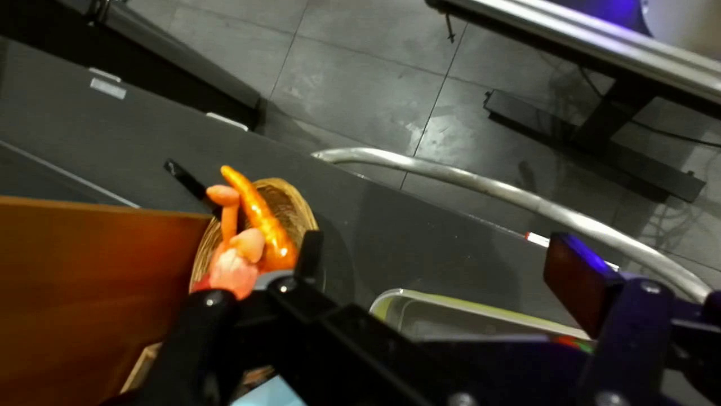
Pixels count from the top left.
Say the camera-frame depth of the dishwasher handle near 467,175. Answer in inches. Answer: Roughly 21.9 in
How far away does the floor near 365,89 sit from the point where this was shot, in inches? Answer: Roughly 51.8 in
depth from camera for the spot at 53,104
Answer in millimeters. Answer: Roughly 677 mm
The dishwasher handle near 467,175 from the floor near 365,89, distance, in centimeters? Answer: Roughly 83.8 cm
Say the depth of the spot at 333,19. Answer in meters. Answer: Roughly 1.372 m
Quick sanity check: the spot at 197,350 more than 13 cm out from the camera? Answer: No
